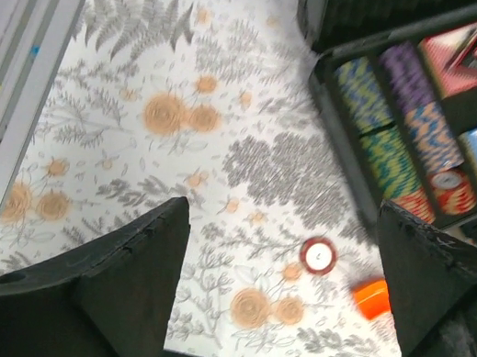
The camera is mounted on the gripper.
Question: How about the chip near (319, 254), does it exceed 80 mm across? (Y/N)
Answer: N

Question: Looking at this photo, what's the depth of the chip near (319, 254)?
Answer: The chip near (319, 254) sits about 417 mm away.

